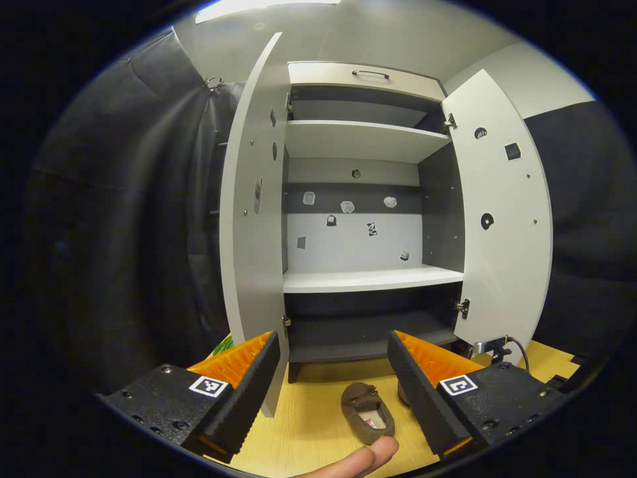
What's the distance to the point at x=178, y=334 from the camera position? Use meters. About 0.540 meters
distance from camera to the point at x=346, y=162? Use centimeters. About 75.1 centimeters
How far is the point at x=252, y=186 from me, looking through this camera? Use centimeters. About 25.1 centimeters
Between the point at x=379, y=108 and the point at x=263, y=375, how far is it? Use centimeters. About 81.7 centimeters
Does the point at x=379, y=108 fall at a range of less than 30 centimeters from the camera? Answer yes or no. No
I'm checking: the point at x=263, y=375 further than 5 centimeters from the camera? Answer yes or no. Yes
